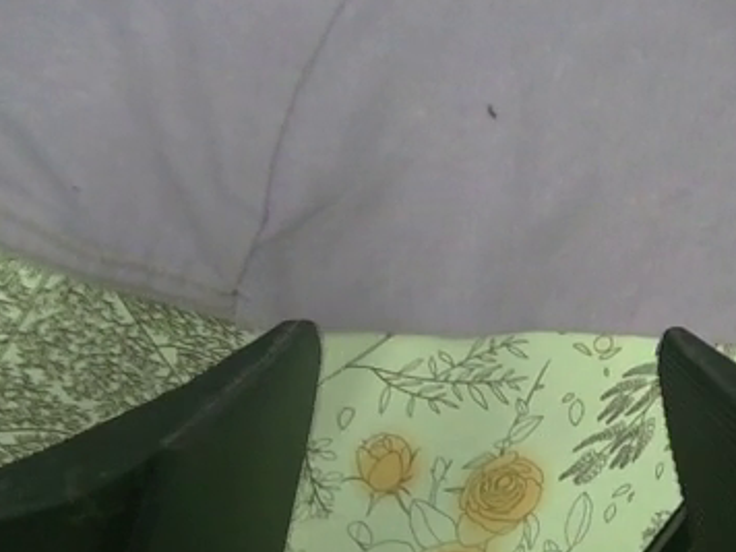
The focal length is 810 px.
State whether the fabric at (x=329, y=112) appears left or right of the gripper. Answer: Left
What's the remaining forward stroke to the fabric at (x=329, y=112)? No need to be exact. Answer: 71 mm
